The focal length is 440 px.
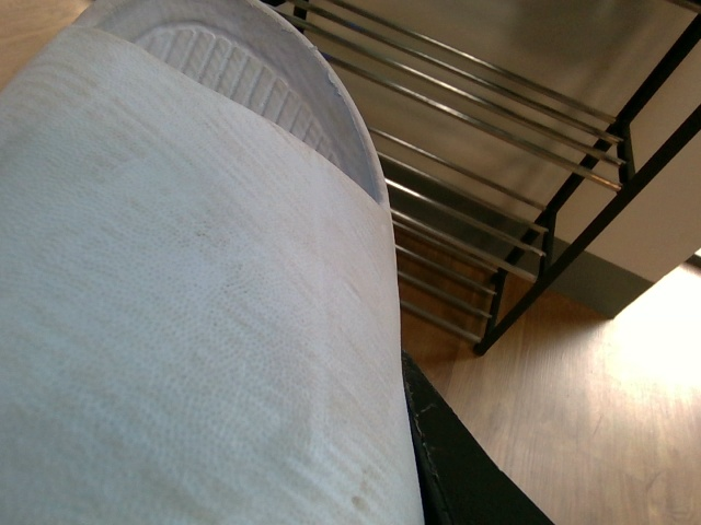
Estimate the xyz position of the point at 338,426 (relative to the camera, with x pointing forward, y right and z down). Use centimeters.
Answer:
(6.2, -0.2, 2.3)

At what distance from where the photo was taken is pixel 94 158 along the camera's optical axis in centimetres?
6.1

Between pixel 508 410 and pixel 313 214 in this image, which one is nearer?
pixel 313 214

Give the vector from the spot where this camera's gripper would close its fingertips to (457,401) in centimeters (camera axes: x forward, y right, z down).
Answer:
(52.8, 14.6, 17.2)

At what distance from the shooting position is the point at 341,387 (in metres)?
0.064

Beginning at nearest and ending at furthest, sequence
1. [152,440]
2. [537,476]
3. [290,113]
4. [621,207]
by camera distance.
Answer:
[152,440] < [290,113] < [621,207] < [537,476]

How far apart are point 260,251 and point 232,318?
0.035ft

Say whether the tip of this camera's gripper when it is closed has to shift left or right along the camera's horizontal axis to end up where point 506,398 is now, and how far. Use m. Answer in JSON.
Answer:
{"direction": "right", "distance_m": 0.224}

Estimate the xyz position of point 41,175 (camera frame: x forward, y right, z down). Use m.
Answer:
(0.060, -0.043, -0.013)

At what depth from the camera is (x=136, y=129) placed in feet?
0.210

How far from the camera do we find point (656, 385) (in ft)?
2.347

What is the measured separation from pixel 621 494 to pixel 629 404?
0.148 meters

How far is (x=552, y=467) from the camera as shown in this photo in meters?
0.596

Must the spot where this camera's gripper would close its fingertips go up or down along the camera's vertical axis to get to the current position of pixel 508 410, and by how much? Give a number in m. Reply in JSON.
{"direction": "down", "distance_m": 0.187}

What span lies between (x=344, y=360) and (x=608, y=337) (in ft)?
2.754

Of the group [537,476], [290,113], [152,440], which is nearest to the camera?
[152,440]

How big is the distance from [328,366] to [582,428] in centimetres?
71.0

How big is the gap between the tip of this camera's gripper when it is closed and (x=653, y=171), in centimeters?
42.0

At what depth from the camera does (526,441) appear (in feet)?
2.004

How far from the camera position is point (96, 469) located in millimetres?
54

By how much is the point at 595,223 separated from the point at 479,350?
0.286 m

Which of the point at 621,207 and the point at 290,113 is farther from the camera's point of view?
the point at 621,207

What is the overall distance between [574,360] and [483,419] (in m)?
0.214

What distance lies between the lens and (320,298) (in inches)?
2.56

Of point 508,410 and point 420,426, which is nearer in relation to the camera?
point 420,426

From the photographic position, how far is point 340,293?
68 mm

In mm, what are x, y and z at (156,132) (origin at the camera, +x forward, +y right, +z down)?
(64, -29, -20)
